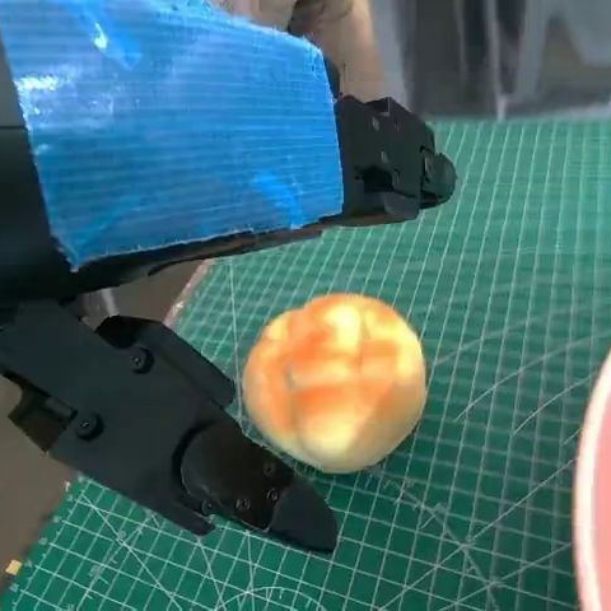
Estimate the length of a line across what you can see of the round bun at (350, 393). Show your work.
Actual size ≈ 7.5 cm
Edge pixels: (275, 318), (400, 443)
Size in the image = √((400 − 275)² + (443 − 318)²) = 177 px
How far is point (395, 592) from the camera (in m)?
0.18
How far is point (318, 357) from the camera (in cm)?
19.5
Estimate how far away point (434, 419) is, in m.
0.22
